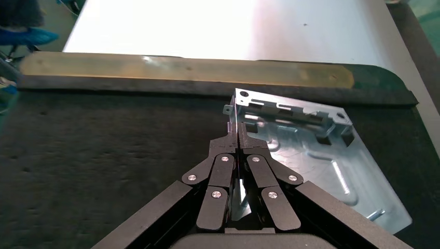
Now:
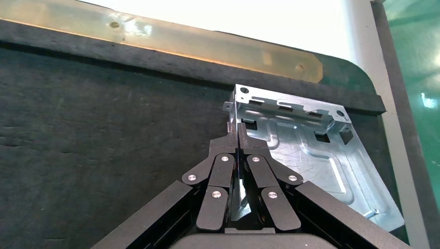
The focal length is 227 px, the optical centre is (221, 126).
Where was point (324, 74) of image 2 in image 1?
[355, 80]
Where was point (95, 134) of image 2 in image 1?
[188, 144]
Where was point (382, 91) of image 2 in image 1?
[414, 86]
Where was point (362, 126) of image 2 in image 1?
[397, 118]
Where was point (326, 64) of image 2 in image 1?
[355, 71]
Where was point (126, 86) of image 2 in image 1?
[203, 109]
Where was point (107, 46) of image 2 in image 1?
[186, 84]
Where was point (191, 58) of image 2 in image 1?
[245, 83]
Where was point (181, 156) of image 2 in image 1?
hidden
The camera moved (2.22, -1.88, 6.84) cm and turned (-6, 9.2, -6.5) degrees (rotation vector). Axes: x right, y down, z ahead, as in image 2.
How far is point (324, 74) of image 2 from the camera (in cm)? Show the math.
Same point in image 1: (355, 80)
Lens distortion: small
Without the rotation = (355, 80) rotated by (6, -9.2, 6.5) degrees = (317, 72)
Parallax in x = 317 − 324 = -7 px, too small to triangulate
Depth by eye ≈ 25.8 cm
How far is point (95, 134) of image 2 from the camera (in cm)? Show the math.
Same point in image 1: (188, 144)
Lens distortion: small
Without the rotation = (188, 144) rotated by (6, -9.2, 6.5) degrees = (149, 114)
Parallax in x = 149 − 95 = 54 px
Pixels from centre = 149 − 221 = -72 px
Depth = (focal length × move right − pixels from centre × move ahead) / parallax = (227 × 2.22 − (-72) × 6.84) / 54 = (503.94 − (-492.48)) / 54 = 996.42 / 54 = 18.5 cm
